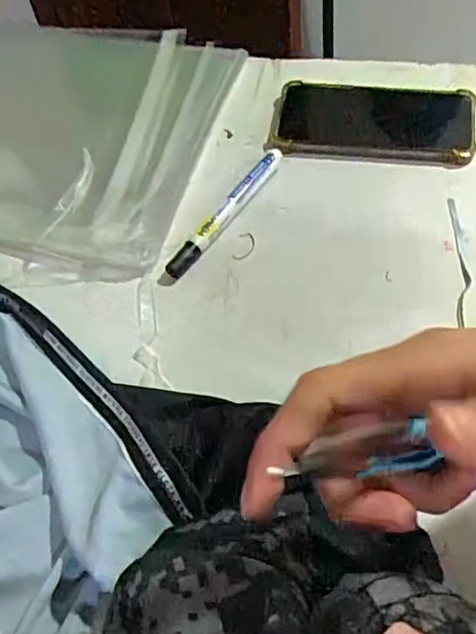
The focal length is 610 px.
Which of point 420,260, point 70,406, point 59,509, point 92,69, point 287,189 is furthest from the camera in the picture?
point 92,69

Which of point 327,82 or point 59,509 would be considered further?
point 327,82

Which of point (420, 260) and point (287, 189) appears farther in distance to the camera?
point (287, 189)

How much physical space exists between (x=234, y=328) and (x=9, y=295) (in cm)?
16.6

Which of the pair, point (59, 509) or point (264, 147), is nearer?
point (59, 509)

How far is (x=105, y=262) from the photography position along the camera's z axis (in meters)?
0.469

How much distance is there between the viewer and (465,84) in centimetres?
52.9

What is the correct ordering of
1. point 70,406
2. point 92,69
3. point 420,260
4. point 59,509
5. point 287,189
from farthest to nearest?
point 92,69 > point 287,189 > point 420,260 > point 70,406 > point 59,509

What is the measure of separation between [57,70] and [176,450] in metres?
0.493

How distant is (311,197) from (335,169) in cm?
3.7

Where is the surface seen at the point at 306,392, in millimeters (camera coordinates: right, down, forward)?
(21, 23, 187)

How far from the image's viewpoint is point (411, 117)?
0.547 meters

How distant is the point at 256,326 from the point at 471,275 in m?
0.161

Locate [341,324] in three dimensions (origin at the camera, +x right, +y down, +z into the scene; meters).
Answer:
(0.073, 0.005, 0.425)

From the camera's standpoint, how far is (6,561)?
34.2cm

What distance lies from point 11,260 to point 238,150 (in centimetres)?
20.2

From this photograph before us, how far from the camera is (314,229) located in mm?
476

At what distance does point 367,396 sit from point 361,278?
0.271 meters

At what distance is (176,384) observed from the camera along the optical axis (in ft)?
1.320

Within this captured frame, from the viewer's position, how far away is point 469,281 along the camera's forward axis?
0.431 meters

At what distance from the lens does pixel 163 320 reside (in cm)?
43.7

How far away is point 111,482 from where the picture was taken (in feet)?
1.103

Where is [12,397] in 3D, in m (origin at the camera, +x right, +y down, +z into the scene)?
(-0.147, 0.054, 0.411)
